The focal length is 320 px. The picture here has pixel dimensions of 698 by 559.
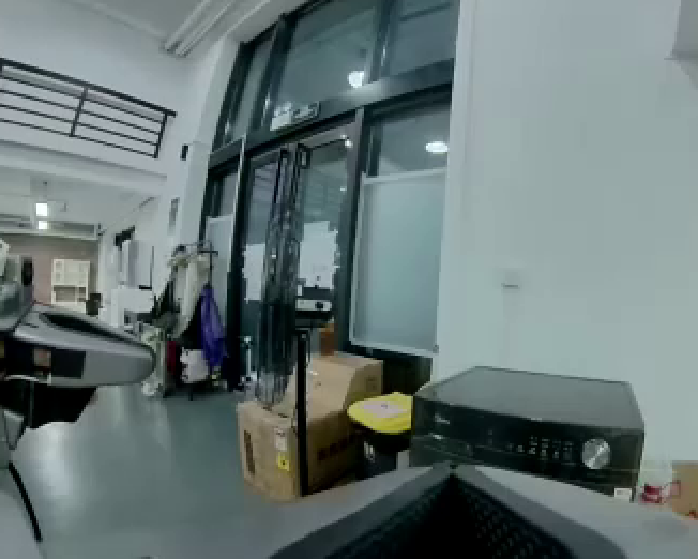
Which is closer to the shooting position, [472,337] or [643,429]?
[643,429]

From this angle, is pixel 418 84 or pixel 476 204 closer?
pixel 476 204

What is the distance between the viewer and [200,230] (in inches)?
179.99

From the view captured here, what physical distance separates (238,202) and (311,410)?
2.832 metres

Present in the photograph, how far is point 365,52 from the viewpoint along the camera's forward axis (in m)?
2.976

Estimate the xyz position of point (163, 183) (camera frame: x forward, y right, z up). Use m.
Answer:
(5.162, -3.004, 1.526)

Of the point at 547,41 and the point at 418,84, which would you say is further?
the point at 418,84

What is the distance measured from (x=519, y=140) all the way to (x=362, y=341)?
1.737 m

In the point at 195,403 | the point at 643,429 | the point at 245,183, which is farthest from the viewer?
the point at 245,183

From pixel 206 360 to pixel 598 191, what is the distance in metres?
3.712

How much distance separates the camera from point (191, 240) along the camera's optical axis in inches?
176.92

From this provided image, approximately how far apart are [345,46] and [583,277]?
11.220 feet

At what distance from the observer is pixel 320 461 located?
161.7cm

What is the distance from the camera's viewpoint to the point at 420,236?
7.131 ft

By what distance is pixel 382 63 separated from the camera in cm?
275.8

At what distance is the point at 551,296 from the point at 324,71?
11.105ft

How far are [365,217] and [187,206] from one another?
304.3cm

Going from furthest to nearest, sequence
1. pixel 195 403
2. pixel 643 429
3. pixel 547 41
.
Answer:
pixel 195 403
pixel 547 41
pixel 643 429

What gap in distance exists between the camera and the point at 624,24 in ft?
3.426

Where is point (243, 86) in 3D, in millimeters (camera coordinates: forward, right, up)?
(4592, -1665, 2776)

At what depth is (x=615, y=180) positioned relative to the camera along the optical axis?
108.0 cm

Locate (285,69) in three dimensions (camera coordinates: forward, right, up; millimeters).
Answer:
(3963, -928, 2650)

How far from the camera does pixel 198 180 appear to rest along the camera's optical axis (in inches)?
179.59
